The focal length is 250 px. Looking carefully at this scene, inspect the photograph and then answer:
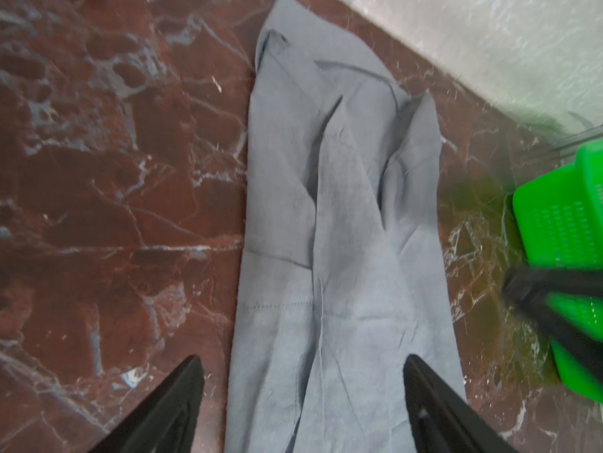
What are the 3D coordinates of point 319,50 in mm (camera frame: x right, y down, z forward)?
(17, -155, 238)

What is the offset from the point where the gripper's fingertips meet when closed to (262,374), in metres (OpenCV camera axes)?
(-0.026, 0.044, 0.080)

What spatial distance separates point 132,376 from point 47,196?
0.111m

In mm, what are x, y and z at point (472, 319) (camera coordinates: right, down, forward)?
(215, 109, 319)

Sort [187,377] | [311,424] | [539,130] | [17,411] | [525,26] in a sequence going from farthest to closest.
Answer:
1. [539,130]
2. [525,26]
3. [311,424]
4. [17,411]
5. [187,377]

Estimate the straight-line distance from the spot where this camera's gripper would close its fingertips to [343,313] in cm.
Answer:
10.8

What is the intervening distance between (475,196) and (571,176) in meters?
0.113

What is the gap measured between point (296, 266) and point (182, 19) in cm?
20.4

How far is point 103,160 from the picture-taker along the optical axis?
164 mm

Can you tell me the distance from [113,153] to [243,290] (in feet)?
0.396

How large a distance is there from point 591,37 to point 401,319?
1.583 feet

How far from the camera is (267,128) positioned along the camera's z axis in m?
0.209

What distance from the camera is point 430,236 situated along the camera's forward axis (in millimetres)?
278

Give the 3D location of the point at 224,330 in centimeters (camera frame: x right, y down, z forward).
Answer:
(-5.6, 7.0, 18.3)

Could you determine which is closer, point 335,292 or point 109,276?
point 109,276

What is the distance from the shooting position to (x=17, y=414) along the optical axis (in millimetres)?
130

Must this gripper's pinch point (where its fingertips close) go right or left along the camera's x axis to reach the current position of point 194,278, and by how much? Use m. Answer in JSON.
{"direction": "left", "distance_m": 0.075}

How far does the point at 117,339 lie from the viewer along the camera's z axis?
6.03 inches

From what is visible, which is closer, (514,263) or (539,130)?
(514,263)

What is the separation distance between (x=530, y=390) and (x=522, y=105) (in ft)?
1.526

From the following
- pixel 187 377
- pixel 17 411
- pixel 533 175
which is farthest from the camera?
pixel 533 175

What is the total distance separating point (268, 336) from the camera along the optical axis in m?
0.176

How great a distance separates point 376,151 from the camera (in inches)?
10.44

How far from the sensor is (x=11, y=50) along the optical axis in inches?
5.94

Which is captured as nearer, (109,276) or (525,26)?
(109,276)

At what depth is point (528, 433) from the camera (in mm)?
338

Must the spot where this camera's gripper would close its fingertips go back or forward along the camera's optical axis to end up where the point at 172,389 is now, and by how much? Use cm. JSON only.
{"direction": "back", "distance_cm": 1.9}
